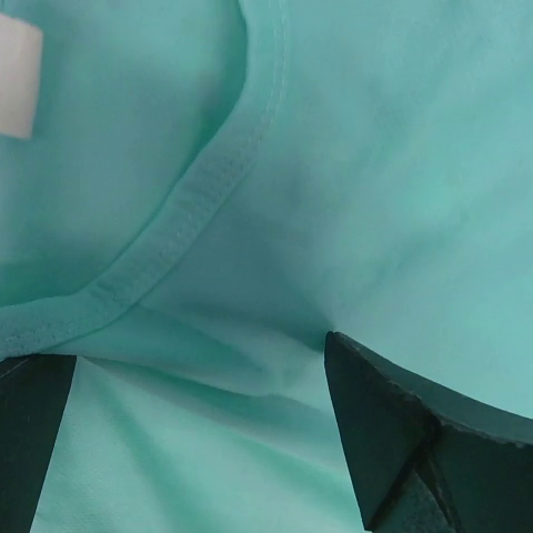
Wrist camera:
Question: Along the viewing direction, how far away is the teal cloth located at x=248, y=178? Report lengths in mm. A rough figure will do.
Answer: ~130 mm.

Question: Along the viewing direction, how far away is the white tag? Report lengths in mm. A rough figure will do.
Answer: ~113 mm.

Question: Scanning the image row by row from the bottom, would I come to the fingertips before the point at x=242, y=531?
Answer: No.

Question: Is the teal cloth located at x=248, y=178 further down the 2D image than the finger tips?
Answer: No.

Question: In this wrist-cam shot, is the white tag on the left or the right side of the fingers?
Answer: Left.

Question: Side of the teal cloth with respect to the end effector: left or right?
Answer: Right.

